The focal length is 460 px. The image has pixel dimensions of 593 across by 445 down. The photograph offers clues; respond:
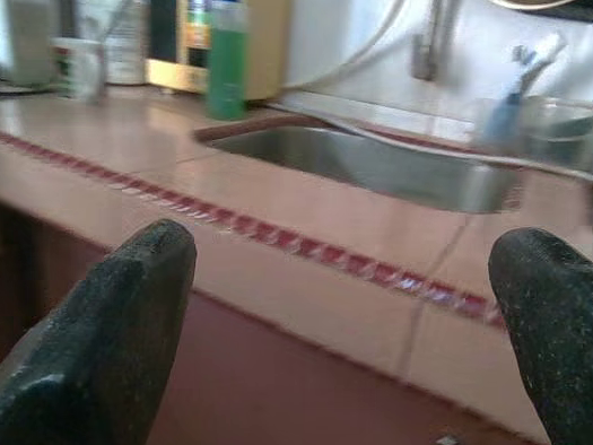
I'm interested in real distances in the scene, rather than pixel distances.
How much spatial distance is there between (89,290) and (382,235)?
0.290 m

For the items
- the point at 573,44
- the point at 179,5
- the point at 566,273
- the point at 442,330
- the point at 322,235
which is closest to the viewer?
the point at 566,273

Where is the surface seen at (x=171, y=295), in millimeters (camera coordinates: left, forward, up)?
(23, 84, -13)

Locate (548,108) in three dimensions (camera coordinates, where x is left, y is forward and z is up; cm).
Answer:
(-34.0, 60.4, 15.3)

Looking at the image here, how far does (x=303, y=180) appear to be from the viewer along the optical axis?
0.451 meters

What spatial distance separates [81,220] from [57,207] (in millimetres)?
37

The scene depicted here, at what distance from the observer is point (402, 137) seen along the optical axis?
2.450 feet

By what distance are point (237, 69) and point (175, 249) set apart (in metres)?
0.631

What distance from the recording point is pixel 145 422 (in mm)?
73

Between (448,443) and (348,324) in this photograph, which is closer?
(348,324)

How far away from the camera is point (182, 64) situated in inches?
31.12

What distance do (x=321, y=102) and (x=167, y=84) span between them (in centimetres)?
28.6

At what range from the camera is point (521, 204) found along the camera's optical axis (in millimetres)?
464

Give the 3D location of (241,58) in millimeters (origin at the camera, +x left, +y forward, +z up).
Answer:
(83, 672, 244)

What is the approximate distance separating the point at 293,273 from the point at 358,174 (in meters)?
0.482

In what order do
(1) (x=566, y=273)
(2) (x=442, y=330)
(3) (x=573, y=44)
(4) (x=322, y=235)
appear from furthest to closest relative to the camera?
(3) (x=573, y=44), (4) (x=322, y=235), (2) (x=442, y=330), (1) (x=566, y=273)

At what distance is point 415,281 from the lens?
0.285 meters

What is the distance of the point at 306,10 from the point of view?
0.832 meters

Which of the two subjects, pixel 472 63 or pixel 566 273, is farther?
pixel 472 63

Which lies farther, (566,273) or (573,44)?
(573,44)

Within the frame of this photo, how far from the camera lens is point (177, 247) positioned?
0.091 m

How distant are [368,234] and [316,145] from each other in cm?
47.2

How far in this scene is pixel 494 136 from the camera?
0.682m
